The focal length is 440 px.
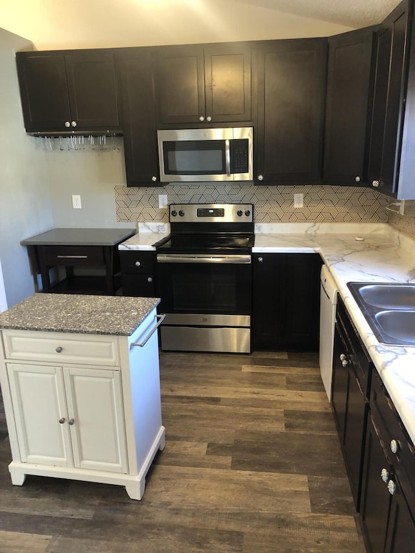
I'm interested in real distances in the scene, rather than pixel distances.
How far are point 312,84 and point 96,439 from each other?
2.69 metres

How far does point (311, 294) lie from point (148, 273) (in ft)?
4.09

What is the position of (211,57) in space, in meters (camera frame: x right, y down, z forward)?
(0.03, -1.58, 3.15)

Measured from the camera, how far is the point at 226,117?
3.23 meters

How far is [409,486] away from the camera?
1.14m

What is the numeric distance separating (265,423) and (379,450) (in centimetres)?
117

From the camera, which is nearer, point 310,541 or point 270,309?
point 310,541

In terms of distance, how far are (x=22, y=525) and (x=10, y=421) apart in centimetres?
44

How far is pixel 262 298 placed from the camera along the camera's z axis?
3.31m

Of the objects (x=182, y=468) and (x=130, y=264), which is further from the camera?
(x=130, y=264)

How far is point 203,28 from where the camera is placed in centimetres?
340

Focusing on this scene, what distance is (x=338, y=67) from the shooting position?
3012 millimetres

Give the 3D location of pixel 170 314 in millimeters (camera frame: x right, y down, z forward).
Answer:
(-286, 294, 3418)

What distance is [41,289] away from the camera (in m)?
3.71

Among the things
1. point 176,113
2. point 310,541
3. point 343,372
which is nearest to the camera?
point 310,541

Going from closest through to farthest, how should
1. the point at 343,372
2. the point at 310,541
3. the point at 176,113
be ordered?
the point at 310,541
the point at 343,372
the point at 176,113

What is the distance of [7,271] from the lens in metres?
3.24

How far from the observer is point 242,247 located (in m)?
3.26

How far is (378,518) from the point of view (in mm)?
1463

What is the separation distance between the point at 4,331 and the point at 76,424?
524 mm

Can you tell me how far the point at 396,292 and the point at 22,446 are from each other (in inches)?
76.5

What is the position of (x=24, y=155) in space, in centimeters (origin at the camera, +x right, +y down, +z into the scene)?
(-147, -97, 351)

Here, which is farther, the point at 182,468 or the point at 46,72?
the point at 46,72
